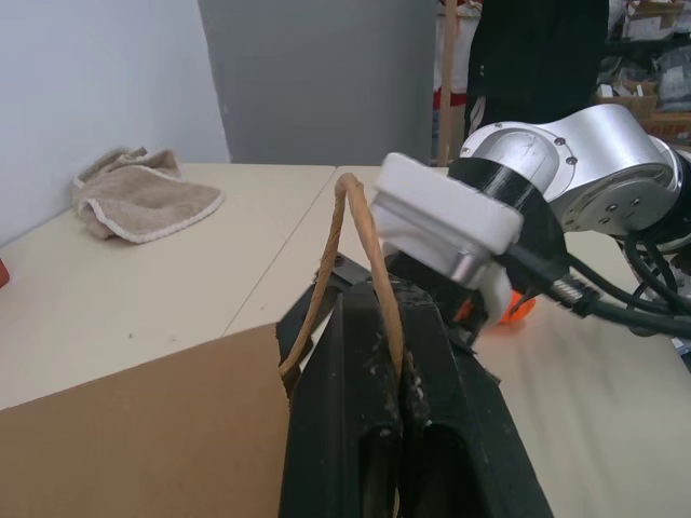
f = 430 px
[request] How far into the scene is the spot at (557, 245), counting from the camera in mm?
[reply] 200
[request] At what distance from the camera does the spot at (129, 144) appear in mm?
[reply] 846
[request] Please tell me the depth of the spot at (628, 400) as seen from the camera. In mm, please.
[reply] 317
